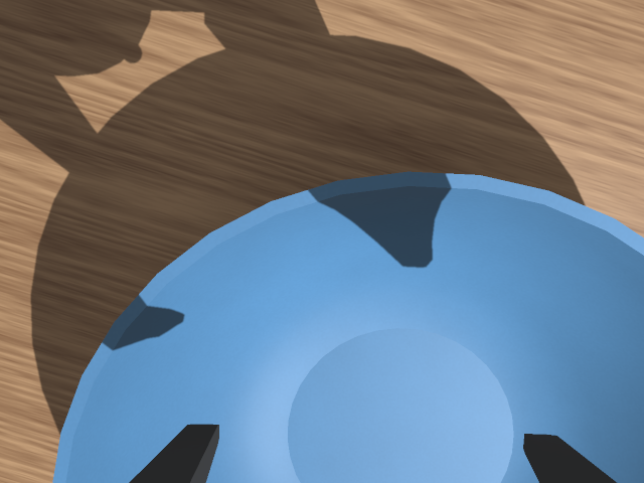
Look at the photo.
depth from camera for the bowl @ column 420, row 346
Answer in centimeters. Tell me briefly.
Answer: 19.6 centimeters from the camera.
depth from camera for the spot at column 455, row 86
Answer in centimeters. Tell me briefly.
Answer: 18.7 centimeters from the camera.
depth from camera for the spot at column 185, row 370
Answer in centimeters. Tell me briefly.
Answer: 17.7 centimeters from the camera.
